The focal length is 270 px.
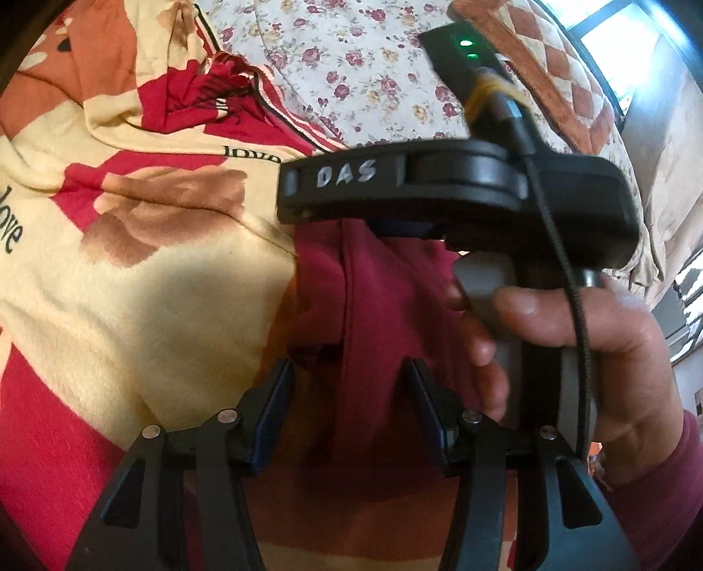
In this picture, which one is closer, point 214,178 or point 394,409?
point 394,409

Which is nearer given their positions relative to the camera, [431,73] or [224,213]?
[224,213]

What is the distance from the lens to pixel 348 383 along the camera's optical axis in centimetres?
11.2

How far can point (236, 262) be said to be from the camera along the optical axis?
0.434ft

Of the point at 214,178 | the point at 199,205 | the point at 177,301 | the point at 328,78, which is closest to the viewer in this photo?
the point at 177,301

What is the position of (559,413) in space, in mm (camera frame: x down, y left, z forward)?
(46, -80, 73)

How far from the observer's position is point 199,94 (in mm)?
185

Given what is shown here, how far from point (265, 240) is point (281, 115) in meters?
0.202

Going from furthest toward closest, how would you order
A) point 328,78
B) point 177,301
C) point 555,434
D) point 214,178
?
point 328,78
point 214,178
point 177,301
point 555,434

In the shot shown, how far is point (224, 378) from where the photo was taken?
0.097m

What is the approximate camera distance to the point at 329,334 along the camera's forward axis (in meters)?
0.121

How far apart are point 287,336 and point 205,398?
5.1 centimetres

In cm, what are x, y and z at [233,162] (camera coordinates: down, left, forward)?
(-10.5, 9.4, 18.2)

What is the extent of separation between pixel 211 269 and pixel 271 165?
130 mm

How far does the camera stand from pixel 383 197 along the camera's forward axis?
74 millimetres

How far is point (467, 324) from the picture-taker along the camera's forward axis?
0.105m

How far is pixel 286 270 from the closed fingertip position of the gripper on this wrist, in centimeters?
6.5

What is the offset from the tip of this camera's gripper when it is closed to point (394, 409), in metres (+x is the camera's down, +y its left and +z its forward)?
(0.017, -0.020, -0.016)

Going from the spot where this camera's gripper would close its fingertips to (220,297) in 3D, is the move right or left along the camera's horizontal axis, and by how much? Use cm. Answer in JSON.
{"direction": "left", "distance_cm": 6.1}

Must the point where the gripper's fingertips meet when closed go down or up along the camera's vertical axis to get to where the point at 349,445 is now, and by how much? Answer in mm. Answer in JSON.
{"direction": "down", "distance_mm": 31}

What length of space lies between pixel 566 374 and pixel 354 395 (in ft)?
0.287

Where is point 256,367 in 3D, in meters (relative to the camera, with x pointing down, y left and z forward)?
(0.032, 0.042, 0.110)

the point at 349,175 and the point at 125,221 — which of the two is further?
the point at 125,221

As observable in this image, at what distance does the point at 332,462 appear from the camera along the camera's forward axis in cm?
10.1

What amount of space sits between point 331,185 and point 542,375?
0.103 meters

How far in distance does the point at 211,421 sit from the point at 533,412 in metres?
0.118

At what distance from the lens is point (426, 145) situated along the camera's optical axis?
66 mm
